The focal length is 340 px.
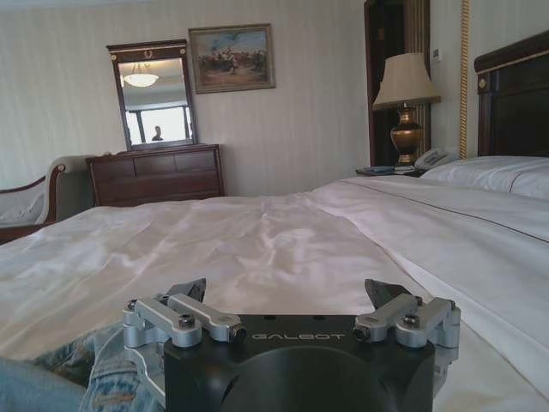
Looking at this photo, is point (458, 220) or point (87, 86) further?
point (87, 86)

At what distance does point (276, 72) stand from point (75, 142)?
2.12m

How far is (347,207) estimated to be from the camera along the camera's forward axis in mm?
977

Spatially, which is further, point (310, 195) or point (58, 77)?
point (58, 77)

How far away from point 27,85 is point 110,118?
804 millimetres

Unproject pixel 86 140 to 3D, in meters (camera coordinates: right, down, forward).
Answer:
(-1.831, -0.677, 3.319)

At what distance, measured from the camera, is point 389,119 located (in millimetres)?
3388

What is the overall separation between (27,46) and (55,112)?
62.1 cm

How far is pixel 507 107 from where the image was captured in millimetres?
1633

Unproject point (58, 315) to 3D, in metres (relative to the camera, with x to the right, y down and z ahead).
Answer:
(-0.343, 0.174, 0.540)

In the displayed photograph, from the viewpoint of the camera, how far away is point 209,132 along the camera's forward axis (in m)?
3.42

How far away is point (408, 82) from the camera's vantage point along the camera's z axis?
2095 mm

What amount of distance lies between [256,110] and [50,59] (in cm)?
200.4

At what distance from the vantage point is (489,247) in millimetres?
499

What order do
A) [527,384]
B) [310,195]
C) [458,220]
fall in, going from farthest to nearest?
[310,195] → [458,220] → [527,384]

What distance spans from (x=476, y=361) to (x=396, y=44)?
3.54 m

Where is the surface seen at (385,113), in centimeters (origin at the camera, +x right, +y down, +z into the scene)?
(116.4, -95.6, 338.1)

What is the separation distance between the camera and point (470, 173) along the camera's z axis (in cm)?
138.4

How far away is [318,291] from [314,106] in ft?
10.38

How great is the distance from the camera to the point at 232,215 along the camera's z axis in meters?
1.20

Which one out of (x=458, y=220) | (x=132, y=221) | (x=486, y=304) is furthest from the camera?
(x=132, y=221)

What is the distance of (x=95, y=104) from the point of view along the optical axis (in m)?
3.26
